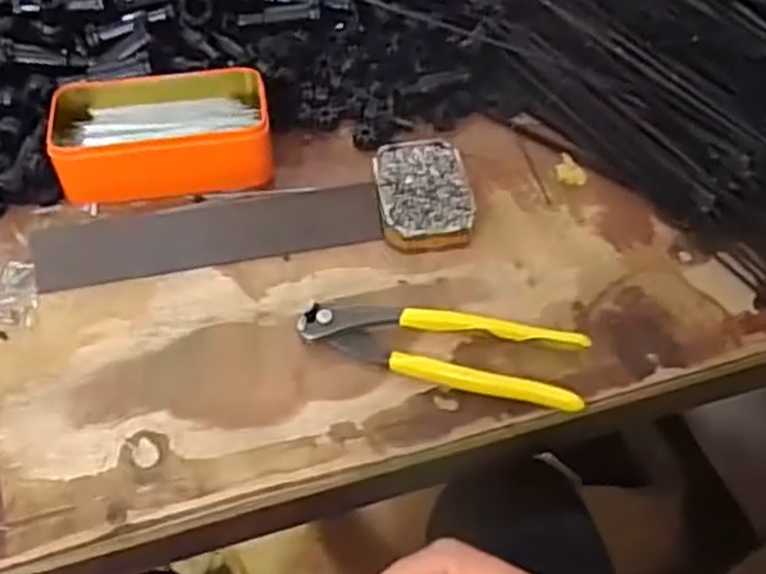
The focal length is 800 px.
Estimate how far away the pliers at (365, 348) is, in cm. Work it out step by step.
Edge pixels: (305, 341), (569, 390)
Physical size across the view: about 15.5 cm
Size in pixels = sqrt((569 - 305)^2 + (390 - 341)^2) = 269 px
Distance = focal length * physical size / size in pixels = 800 * 15.5 / 269 = 46.1 cm
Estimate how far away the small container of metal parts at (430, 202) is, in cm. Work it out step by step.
Edge pixels: (424, 139), (424, 251)
Physical size across the view: about 7.5 cm
Size in pixels = 251 - 139 = 112 px
Distance = focal length * physical size / size in pixels = 800 * 7.5 / 112 = 53.6 cm
